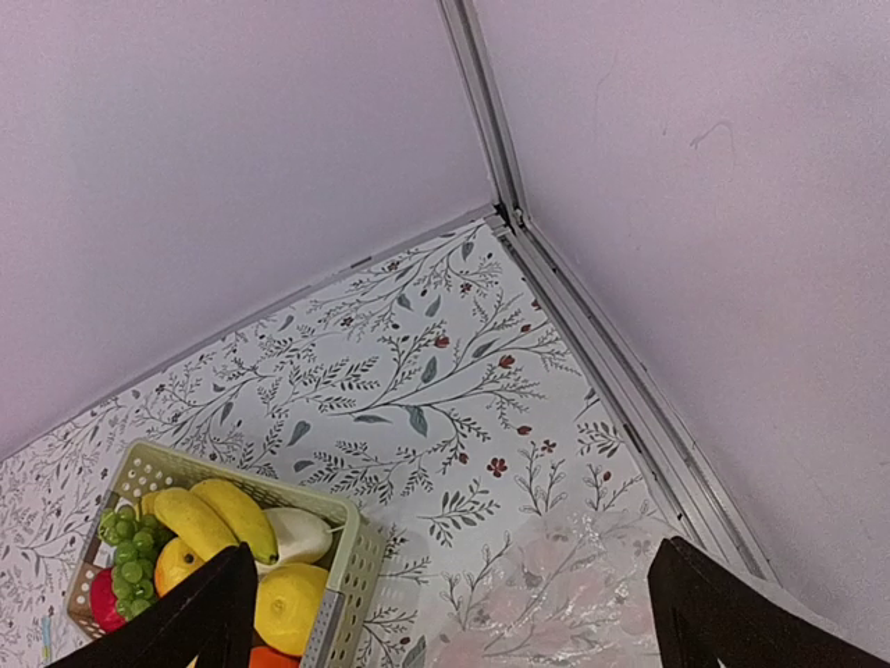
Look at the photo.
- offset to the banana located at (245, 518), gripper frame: 15.0 cm to the left, 17.1 cm down, 16.3 cm forward.
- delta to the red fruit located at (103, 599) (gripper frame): 31.4 cm to the left, 26.3 cm down, 11.2 cm forward.
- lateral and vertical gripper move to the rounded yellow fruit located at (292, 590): 10.8 cm to the left, 19.8 cm down.
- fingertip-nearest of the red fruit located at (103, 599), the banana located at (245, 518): The banana.
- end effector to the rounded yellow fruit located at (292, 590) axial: 12.0 cm.
